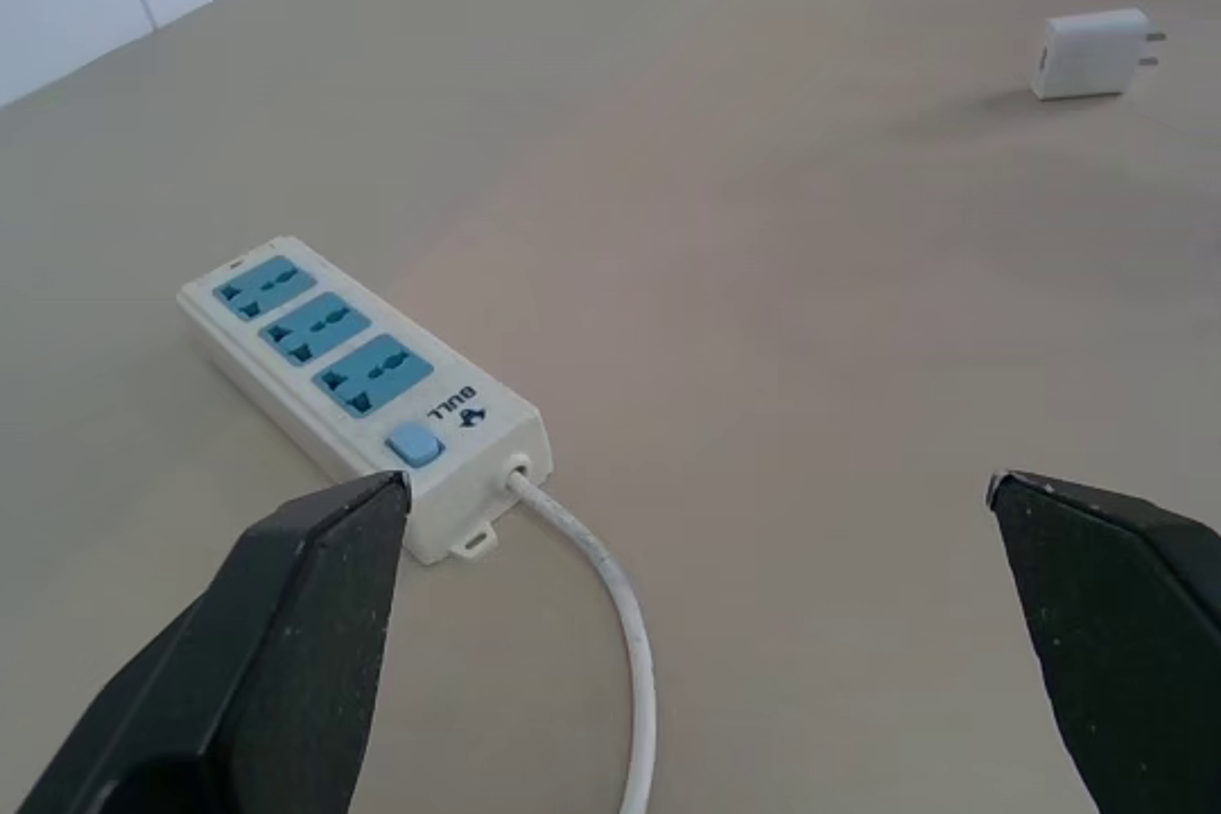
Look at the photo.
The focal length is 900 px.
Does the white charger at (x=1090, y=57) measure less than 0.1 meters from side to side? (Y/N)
Y

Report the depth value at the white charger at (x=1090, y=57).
About 0.450 meters from the camera.

